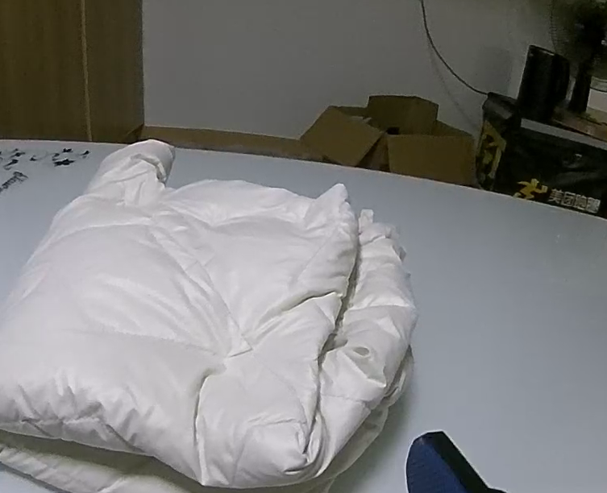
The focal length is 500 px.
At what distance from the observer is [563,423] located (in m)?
0.386

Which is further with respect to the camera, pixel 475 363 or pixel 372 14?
pixel 372 14

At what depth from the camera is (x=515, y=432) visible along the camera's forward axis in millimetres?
372

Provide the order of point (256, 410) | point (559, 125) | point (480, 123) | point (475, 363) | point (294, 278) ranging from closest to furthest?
point (256, 410), point (294, 278), point (475, 363), point (559, 125), point (480, 123)

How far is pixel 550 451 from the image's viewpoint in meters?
0.356

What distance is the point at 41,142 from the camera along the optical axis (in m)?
0.912

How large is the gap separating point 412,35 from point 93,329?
188.8 cm

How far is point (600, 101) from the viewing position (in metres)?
1.770

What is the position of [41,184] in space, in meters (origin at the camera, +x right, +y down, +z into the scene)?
(-0.417, -0.109, 0.726)

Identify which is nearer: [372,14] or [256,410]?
[256,410]

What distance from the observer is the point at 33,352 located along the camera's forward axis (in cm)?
24.8

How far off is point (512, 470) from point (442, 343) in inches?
6.02

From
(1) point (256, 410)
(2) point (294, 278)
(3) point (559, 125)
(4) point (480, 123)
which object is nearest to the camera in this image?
(1) point (256, 410)

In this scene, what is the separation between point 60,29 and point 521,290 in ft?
4.507

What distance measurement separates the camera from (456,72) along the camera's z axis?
188.3 centimetres

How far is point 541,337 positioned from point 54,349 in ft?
1.536

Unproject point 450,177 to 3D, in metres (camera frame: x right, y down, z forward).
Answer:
(0.496, -0.233, 1.620)

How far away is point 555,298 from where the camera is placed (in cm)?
56.9

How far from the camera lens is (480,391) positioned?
0.412 metres

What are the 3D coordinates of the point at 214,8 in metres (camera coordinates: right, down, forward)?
(-0.314, -0.967, 1.836)

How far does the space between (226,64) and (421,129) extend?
82.1 cm

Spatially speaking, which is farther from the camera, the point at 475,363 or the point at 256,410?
the point at 475,363

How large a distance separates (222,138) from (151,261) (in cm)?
176.1
